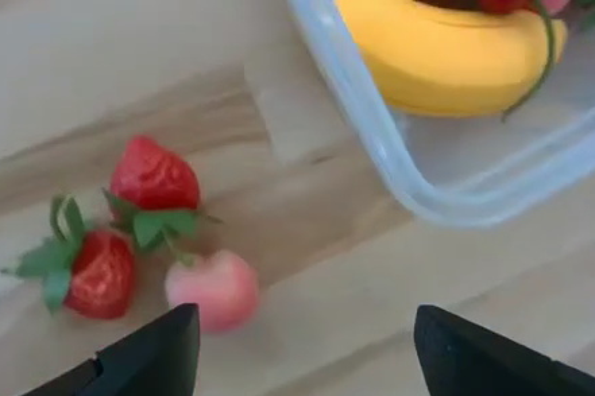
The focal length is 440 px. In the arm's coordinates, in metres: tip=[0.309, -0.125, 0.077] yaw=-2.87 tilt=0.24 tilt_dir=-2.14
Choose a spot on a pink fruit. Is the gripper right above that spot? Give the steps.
Pink fruit: at (213, 288)
Going straight down, the gripper lands at: (262, 259)
Offset right in the picture ≈ -0.022 m
Offset up in the picture ≈ -0.004 m
Picture right, in the arm's axes = (cos(yaw), sin(yaw)) = (cos(-2.87), sin(-2.87)) = (-0.963, -0.268)
Picture up, in the arm's axes = (-sin(yaw), cos(yaw)) = (0.268, -0.963)
Move = offset right × picture right + offset up × picture up = -0.022 × (-0.963, -0.268) + (-0.004) × (0.268, -0.963) = (0.020, 0.010) m
Target = tip + move = (0.309, -0.125) + (0.020, 0.010) = (0.329, -0.115) m
Length of the move = √(0.020² + 0.010²) = 0.022 m
Lined up (within 0.02 m)? 0.022 ≥ 0.02, so no
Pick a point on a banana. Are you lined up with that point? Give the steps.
Banana: at (448, 55)
Going straight down, the gripper lands at: (262, 259)
Offset right in the picture ≈ 0.064 m
Offset up in the picture ≈ 0.078 m
Picture right, in the arm's axes = (cos(yaw), sin(yaw)) = (cos(-2.87), sin(-2.87)) = (-0.963, -0.268)
Picture up, in the arm's axes = (-sin(yaw), cos(yaw)) = (0.268, -0.963)
Move = offset right × picture right + offset up × picture up = 0.064 × (-0.963, -0.268) + 0.078 × (0.268, -0.963) = (-0.041, -0.092) m
Target = tip + move = (0.309, -0.125) + (-0.041, -0.092) = (0.268, -0.217) m
Length of the move = √((-0.041)² + (-0.092)²) = 0.101 m
Lined up (within 0.02 m)? 0.101 ≥ 0.02, so no
